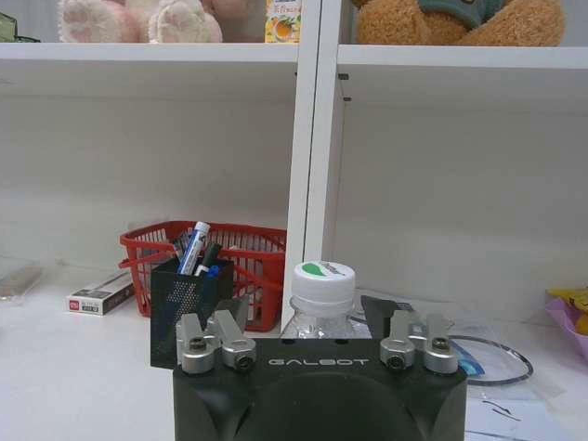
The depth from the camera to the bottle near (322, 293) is 0.17 m.
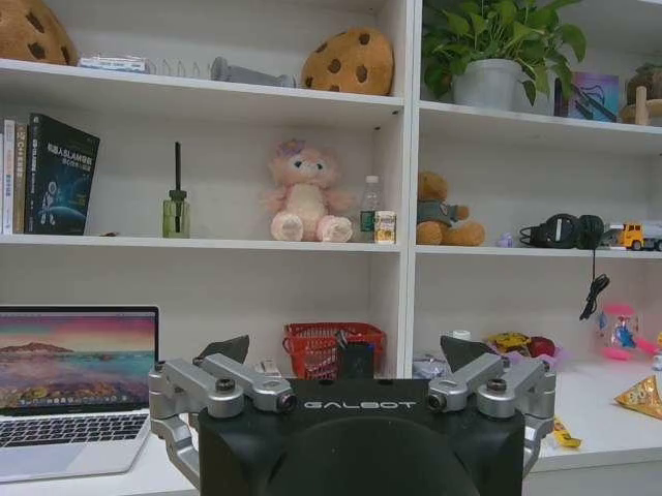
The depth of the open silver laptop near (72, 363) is 0.75 m.
